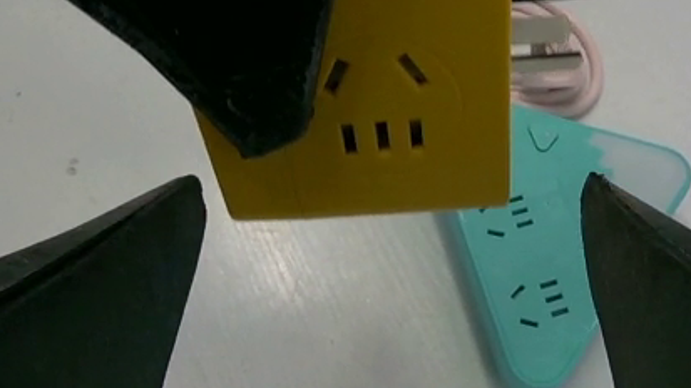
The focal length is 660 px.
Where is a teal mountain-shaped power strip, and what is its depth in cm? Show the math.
Location: (522, 248)
Edge pixels: (493, 353), (608, 132)
Size in pixels = sqrt((608 - 493)**2 + (353 - 132)**2) = 249 px
Physical size ~ 11.9 cm
Distance from the camera = focal length * physical size / size in pixels = 660 * 11.9 / 249 = 31.5 cm
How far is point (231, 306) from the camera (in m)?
0.292
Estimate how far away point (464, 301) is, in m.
0.311
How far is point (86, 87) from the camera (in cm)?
34.1
